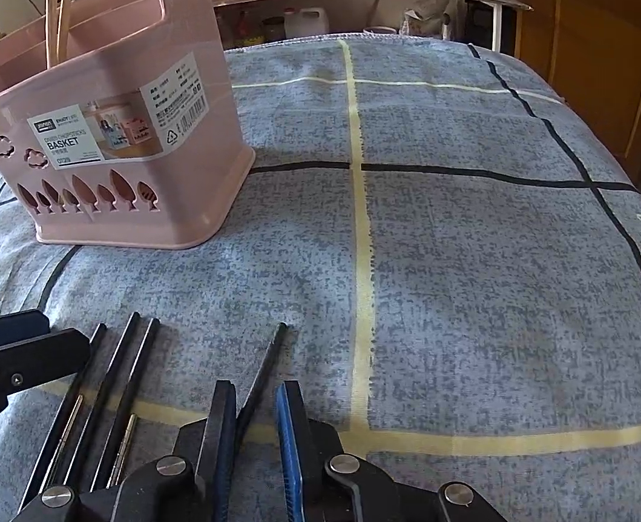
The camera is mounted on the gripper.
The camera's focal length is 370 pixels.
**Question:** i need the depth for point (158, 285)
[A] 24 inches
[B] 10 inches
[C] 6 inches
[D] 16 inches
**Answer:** C

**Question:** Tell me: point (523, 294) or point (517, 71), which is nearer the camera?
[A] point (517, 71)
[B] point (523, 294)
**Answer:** B

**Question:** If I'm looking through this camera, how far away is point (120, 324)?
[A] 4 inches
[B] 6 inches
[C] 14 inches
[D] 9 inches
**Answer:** B

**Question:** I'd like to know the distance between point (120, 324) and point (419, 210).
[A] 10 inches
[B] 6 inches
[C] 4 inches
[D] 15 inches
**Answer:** B

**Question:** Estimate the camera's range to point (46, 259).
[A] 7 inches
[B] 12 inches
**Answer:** A

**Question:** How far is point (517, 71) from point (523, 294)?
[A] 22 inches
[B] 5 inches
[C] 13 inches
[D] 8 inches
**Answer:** C

